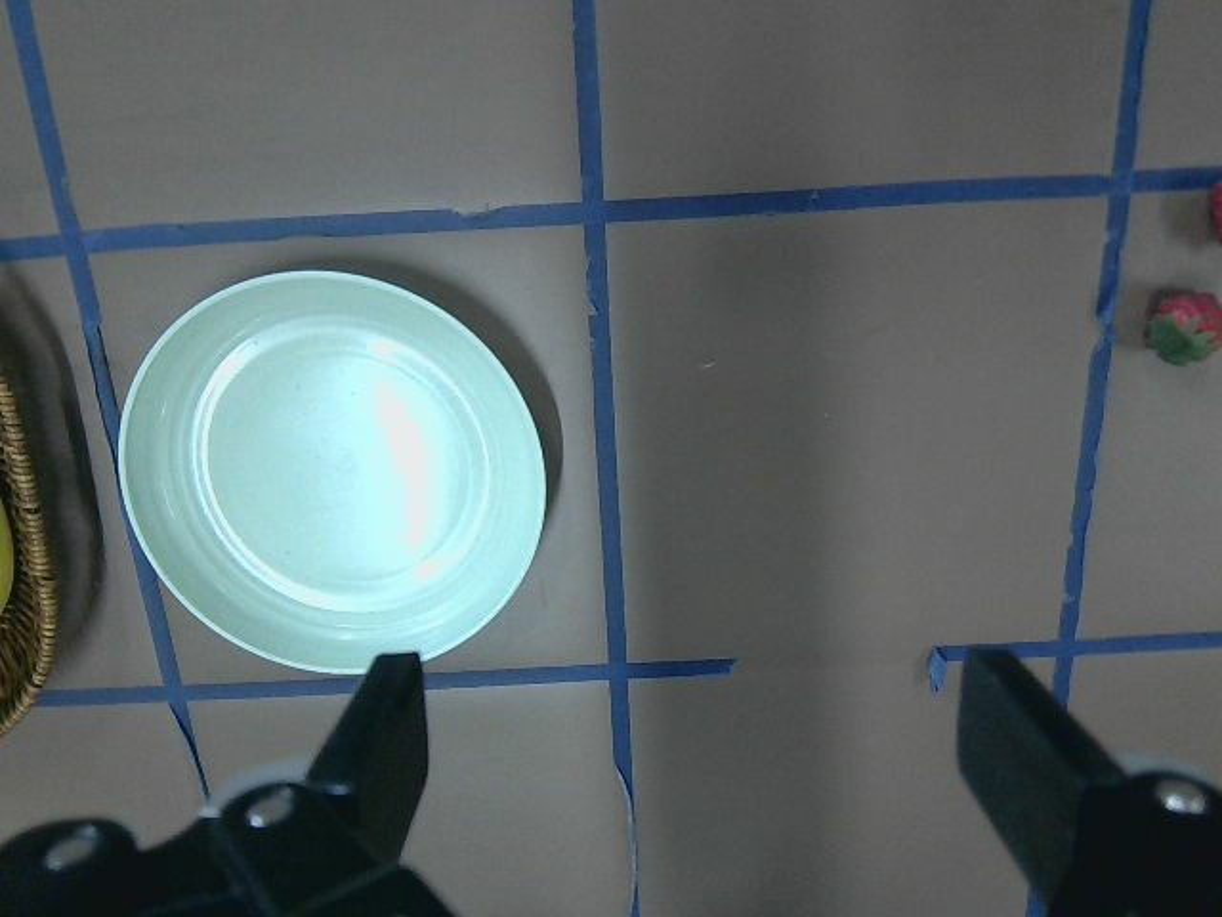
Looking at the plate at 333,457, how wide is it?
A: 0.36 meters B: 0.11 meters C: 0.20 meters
C
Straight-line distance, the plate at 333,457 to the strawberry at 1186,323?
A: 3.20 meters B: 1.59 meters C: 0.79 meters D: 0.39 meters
D
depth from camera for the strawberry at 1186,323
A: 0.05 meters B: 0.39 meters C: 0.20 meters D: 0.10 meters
B
